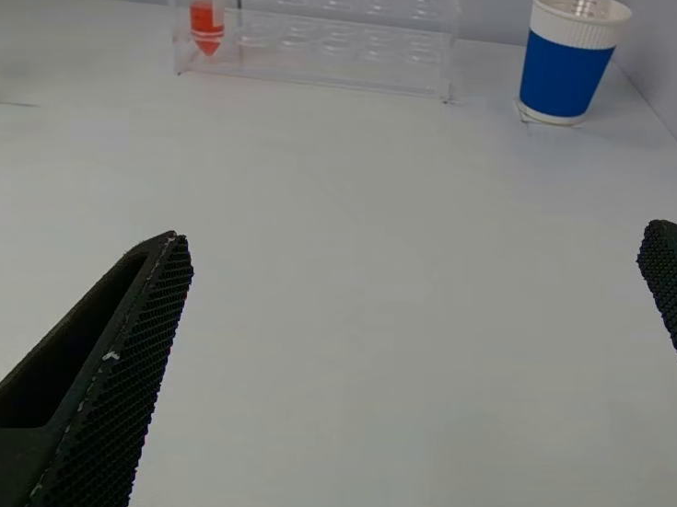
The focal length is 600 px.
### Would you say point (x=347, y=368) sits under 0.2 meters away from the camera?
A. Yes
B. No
B.

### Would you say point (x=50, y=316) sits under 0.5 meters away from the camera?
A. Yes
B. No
A.

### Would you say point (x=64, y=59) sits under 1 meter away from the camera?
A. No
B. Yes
B.

